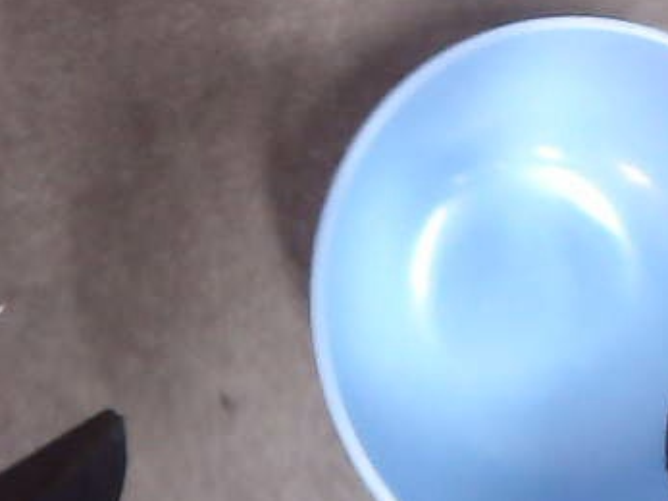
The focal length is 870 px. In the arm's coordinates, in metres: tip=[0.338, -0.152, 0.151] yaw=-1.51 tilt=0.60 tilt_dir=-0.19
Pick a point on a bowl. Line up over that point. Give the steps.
Bowl: pixel (591, 316)
Going straight down, the gripper lands at: (353, 427)
Offset right in the picture: about 0.074 m
Offset up in the picture: about 0.030 m
Picture right, in the arm's axes = (cos(yaw), sin(yaw)) = (cos(-1.51), sin(-1.51)) = (0.061, -0.998)
Picture up, in the arm's axes = (-sin(yaw), cos(yaw)) = (0.998, 0.061)
Move = offset right * picture right + offset up * picture up = 0.074 * (0.061, -0.998) + 0.030 * (0.998, 0.061) = (0.034, -0.072) m
New position = tip + move = (0.338, -0.152) + (0.034, -0.072) = (0.372, -0.224) m
Length of the move = sqrt(0.034^2 + (-0.072)^2) = 0.080 m
Already lined up (within 0.02 m)? 0.080 >= 0.02, so no
